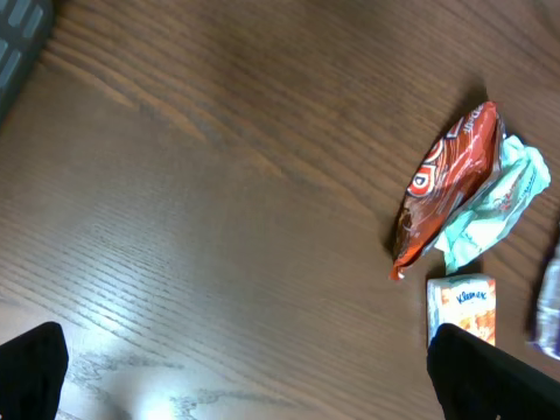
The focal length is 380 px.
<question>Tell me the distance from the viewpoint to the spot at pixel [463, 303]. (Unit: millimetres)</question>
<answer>331 mm.</answer>
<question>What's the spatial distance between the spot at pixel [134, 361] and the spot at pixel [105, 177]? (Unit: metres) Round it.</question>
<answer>0.16 m.</answer>
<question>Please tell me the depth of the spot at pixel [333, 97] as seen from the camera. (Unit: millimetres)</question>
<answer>326 mm.</answer>
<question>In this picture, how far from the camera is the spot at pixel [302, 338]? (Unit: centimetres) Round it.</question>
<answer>34 cm.</answer>
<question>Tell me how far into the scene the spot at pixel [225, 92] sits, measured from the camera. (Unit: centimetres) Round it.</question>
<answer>31 cm.</answer>
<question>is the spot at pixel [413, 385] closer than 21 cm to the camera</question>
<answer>Nope.</answer>
